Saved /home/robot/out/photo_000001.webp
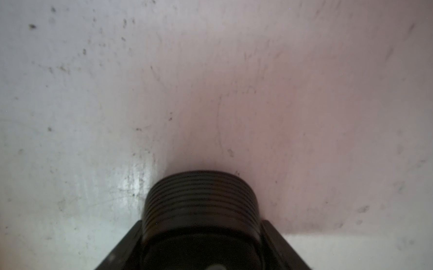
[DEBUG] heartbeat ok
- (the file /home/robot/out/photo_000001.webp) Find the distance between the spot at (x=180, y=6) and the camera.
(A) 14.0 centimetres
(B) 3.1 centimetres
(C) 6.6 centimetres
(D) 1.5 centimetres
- C
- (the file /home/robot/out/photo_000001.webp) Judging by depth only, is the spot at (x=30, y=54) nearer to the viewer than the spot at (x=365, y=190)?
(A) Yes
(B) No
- A
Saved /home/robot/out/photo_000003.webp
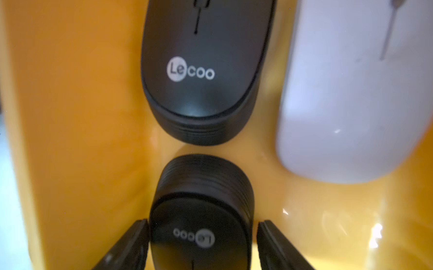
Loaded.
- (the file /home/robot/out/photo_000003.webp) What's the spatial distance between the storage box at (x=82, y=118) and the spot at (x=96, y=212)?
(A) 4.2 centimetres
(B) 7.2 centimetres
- A
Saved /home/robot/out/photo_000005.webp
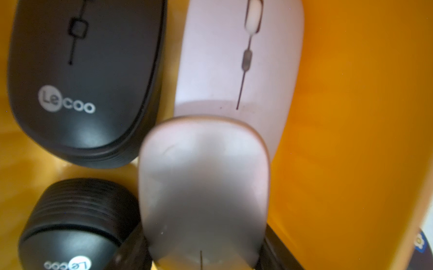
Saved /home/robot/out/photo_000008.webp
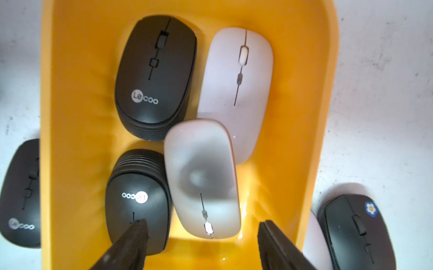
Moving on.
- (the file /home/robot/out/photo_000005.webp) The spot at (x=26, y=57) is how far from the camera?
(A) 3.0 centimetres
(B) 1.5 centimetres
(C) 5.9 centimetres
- C
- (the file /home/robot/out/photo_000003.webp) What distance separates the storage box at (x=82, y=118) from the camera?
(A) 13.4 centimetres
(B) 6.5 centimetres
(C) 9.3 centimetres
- B
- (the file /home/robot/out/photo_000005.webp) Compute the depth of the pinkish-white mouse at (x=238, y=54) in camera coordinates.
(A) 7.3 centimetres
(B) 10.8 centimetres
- A
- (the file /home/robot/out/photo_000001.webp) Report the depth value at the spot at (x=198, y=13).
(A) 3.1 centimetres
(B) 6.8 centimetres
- B
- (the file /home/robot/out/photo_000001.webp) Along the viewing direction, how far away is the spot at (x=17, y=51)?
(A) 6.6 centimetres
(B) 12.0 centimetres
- A
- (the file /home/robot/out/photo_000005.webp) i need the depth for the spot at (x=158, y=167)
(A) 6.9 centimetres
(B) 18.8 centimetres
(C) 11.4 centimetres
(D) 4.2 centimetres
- A
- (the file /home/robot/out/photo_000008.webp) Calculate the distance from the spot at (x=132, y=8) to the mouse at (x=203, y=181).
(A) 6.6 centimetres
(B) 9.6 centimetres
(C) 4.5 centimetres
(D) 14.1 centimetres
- D
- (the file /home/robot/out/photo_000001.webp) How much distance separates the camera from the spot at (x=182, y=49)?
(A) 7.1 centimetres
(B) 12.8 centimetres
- A
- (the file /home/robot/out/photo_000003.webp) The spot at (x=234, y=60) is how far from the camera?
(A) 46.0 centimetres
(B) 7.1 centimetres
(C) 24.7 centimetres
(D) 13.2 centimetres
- B
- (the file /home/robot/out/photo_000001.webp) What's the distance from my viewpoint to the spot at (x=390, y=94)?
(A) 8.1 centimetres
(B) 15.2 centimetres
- A
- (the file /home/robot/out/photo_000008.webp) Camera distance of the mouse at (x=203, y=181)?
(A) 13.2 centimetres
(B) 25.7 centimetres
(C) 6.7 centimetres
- A
